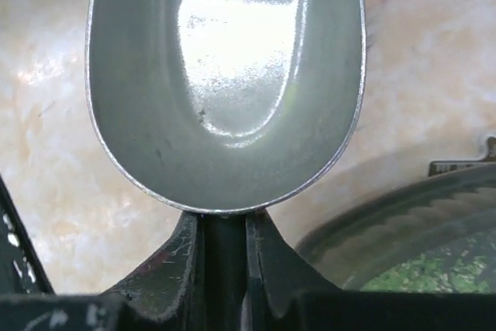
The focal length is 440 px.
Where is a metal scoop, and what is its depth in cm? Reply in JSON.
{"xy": [225, 43], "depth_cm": 14.9}
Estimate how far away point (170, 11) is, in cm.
14.8
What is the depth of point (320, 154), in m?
0.127
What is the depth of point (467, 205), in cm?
31.0
